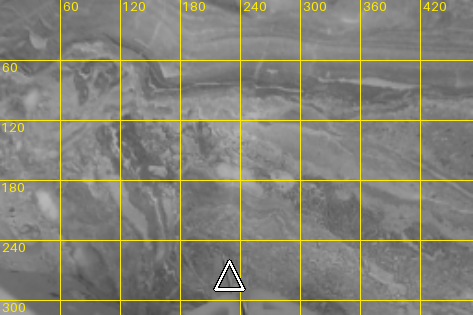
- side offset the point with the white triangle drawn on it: 8 millimetres left.
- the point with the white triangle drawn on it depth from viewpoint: 198 millimetres.
